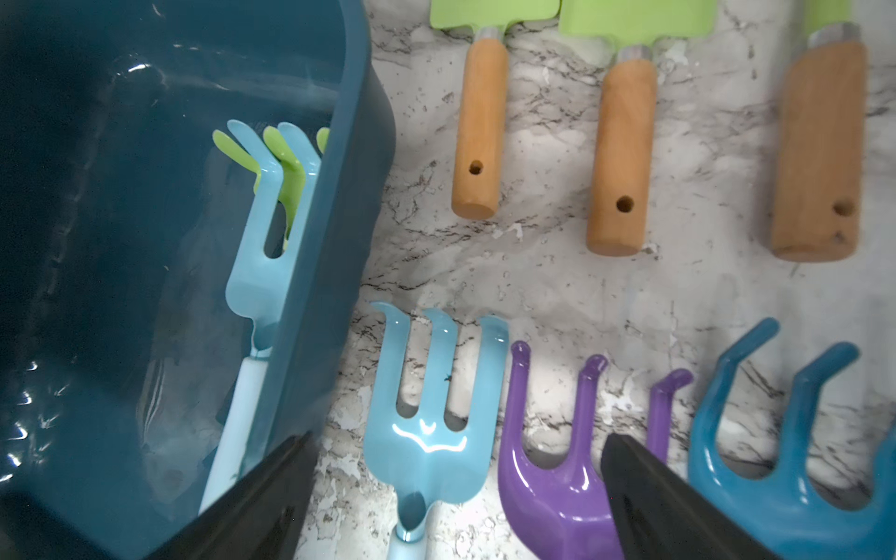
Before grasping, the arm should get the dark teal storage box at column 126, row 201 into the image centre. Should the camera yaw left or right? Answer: left
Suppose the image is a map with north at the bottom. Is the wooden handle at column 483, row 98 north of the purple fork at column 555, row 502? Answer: no
